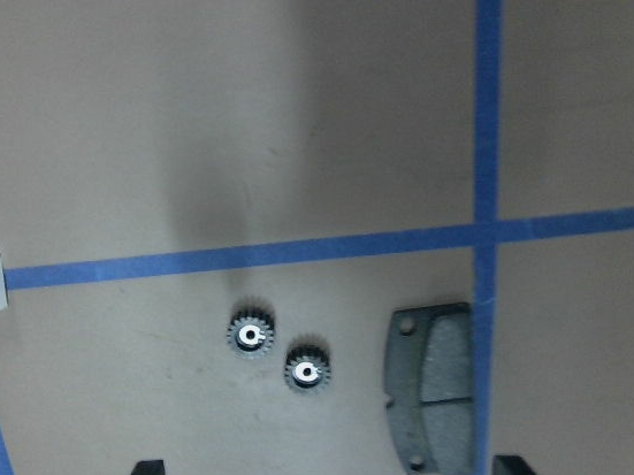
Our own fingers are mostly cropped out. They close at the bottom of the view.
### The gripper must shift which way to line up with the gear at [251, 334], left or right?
left

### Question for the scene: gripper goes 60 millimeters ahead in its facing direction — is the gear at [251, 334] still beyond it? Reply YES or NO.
YES.

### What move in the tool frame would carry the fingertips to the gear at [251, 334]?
Left by 28 millimeters, up by 22 millimeters, forward by 88 millimeters.

